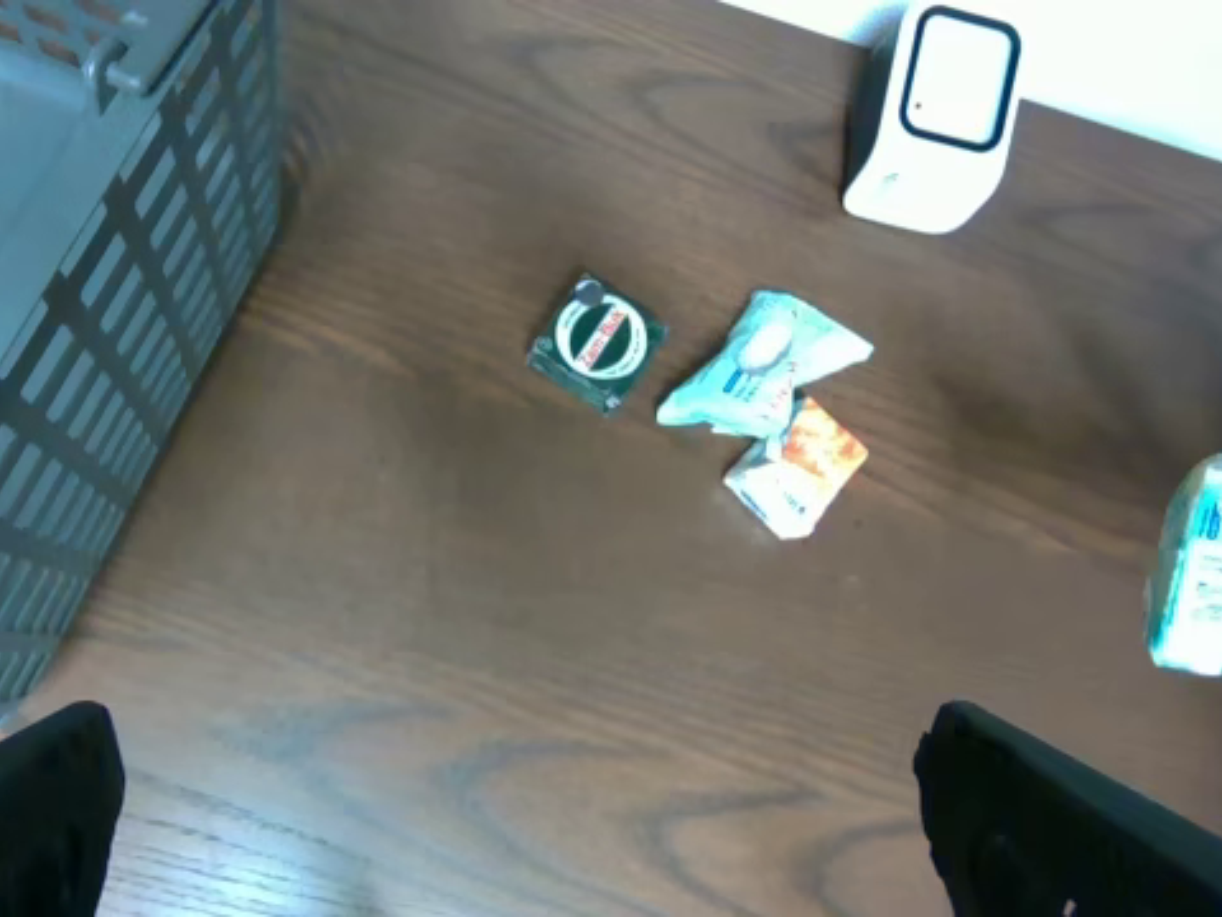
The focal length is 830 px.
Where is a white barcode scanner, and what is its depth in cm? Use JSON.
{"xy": [940, 87], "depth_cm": 51.4}
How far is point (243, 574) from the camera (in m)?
0.456
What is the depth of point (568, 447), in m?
0.501
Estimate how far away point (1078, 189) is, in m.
0.607
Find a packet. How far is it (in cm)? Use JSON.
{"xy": [793, 345], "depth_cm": 49.4}
